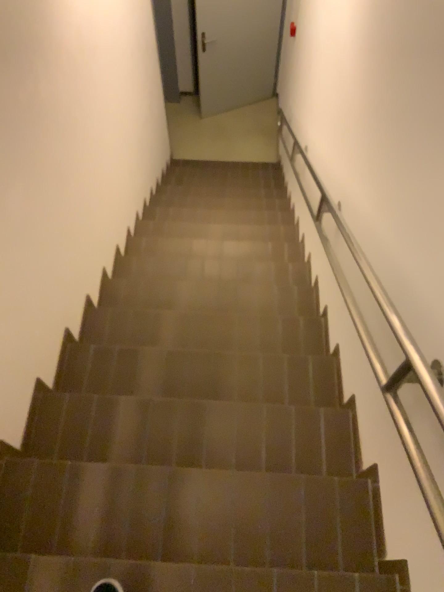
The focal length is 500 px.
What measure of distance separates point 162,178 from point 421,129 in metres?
3.74

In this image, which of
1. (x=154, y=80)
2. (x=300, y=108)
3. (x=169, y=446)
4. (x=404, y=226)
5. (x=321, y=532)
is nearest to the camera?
(x=404, y=226)

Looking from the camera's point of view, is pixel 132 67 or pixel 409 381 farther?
pixel 132 67

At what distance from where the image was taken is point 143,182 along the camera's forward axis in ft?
13.1

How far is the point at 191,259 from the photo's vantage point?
10.4 ft

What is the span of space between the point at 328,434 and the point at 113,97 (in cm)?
224

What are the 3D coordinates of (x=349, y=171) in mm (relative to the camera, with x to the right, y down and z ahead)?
(532, -494, 2061)

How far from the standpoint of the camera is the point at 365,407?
1645mm

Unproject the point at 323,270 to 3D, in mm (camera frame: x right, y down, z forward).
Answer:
(548, -104, 2650)

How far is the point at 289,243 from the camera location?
343cm

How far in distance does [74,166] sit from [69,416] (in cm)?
108

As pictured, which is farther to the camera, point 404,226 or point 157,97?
point 157,97

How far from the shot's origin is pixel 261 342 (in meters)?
2.36

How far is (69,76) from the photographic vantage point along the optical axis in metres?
2.12

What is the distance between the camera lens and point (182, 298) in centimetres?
271

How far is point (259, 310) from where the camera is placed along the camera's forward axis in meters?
2.62

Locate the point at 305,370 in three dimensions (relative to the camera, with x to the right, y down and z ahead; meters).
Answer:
(0.37, 0.35, 2.17)

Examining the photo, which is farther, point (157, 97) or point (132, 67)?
point (157, 97)

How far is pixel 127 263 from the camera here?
3078 millimetres

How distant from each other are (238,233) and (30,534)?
2.47 m

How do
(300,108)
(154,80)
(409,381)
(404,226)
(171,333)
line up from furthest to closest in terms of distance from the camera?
(154,80)
(300,108)
(171,333)
(404,226)
(409,381)

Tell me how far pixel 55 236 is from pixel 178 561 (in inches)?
49.8

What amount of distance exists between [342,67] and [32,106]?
4.43 ft
